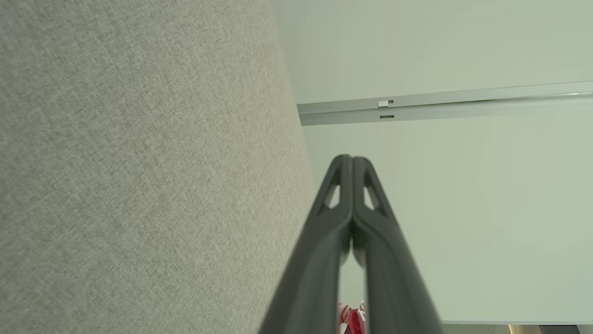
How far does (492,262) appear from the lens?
0.97m

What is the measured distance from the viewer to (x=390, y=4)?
1.937 feet

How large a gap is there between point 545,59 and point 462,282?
764mm

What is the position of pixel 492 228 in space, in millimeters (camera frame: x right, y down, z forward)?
(558, 179, 889)

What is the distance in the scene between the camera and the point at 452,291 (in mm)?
1092

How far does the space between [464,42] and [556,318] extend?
1.12 m

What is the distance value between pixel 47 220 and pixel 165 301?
0.08 metres

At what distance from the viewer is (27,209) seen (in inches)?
4.99

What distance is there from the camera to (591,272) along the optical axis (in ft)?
3.02

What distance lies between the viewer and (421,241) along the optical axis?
976 mm

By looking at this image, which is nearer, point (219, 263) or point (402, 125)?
point (219, 263)

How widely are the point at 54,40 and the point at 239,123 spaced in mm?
142

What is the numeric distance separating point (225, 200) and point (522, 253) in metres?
1.02

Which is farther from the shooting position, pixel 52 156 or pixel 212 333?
pixel 212 333

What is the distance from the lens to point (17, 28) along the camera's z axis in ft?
0.39

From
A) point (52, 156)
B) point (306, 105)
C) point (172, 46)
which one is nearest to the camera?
point (52, 156)

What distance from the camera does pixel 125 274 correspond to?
0.17m

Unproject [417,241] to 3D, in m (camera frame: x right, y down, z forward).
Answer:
(0.365, 0.228, 0.980)

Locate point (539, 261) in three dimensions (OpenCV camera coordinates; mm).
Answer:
(740, 295, 932)

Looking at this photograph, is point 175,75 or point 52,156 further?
point 175,75

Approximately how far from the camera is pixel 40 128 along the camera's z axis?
12.9 centimetres

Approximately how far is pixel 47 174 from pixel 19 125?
0.065ft

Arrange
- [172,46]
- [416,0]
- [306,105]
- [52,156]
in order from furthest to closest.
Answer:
[306,105] > [416,0] > [172,46] > [52,156]
